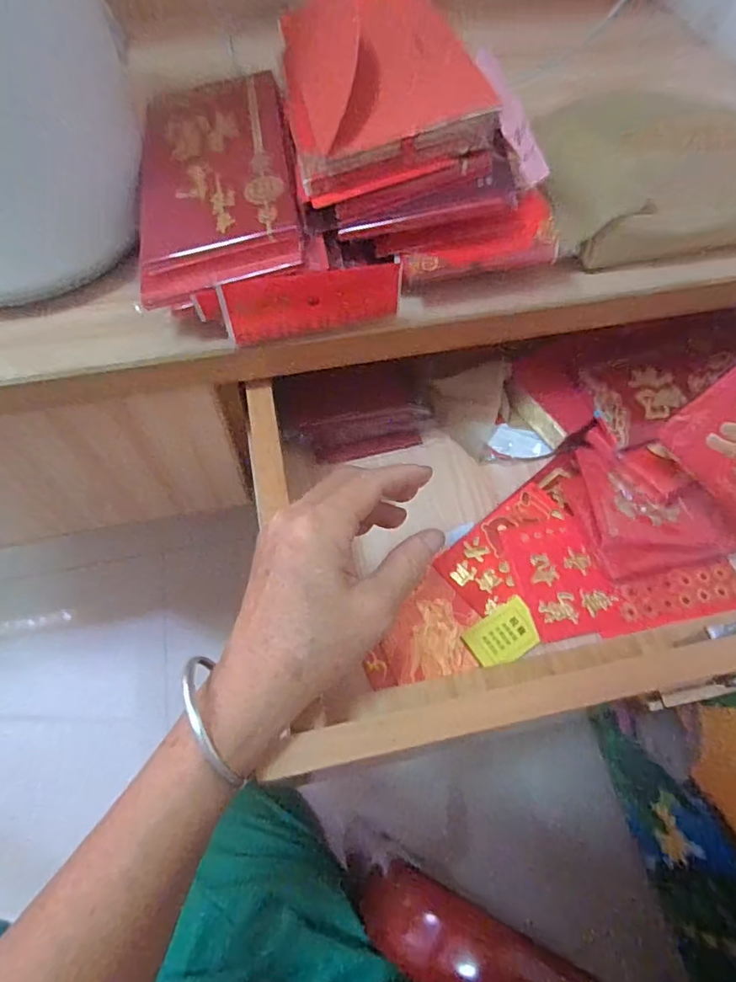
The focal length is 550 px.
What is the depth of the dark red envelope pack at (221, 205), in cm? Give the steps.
Opposite edges: (181, 91), (181, 309)
Physical size: about 13.1 cm
Size in the image = 309 - 91 = 218 px
Distance = focal length * physical size / size in the image = 550 * 13.1 / 218 = 33.1 cm
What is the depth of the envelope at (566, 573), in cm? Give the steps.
Opposite edges: (534, 522), (590, 635)
Physical size: about 9.4 cm
Size in the image = sqrt((590 - 534)^2 + (635 - 522)^2) = 126 px
Distance = focal length * physical size / size in the image = 550 * 9.4 / 126 = 41.0 cm
